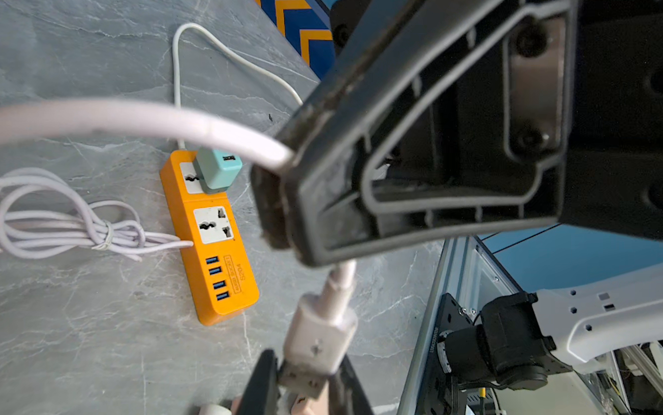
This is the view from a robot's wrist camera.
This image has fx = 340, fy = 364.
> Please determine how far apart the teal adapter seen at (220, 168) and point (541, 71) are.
about 26.6 centimeters
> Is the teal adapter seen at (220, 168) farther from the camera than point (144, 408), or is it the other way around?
the teal adapter seen at (220, 168)
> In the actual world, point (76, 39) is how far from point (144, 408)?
about 35.2 centimeters
